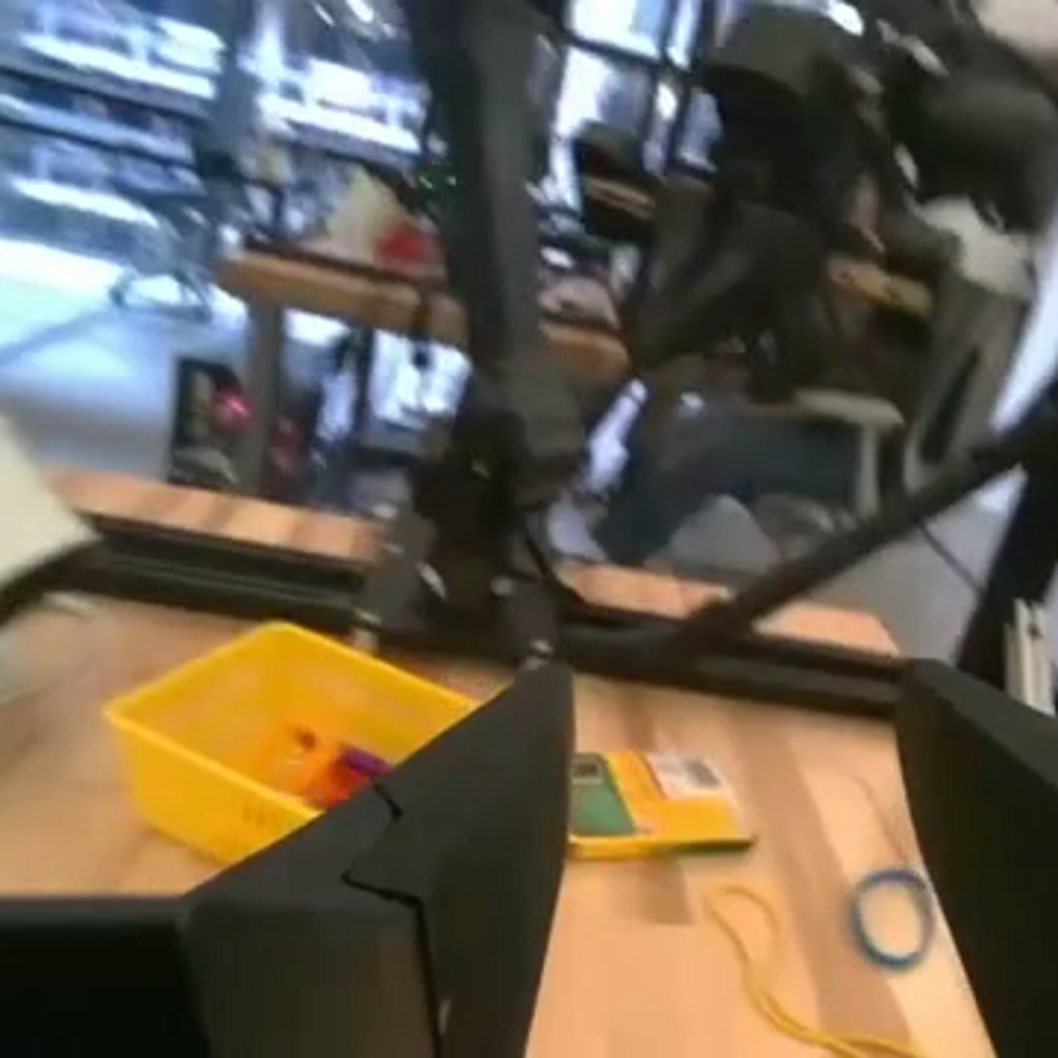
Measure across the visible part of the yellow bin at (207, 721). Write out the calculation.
True span ≈ 12.3 cm
Edges: (137, 802), (391, 667)
Span in pixels = sqrt((391 - 137)^2 + (802 - 667)^2) = 288 px
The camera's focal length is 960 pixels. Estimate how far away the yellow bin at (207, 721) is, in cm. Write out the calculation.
Distance from the camera = focal length * true span / span in pixels = 960 * 12.3 / 288 = 41.0 cm
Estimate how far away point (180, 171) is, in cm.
375.3
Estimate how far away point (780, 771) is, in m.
0.575
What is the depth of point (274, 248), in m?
1.919
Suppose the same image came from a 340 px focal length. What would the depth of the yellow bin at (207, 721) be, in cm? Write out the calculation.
Distance from the camera = focal length * true span / span in pixels = 340 * 12.3 / 288 = 14.5 cm
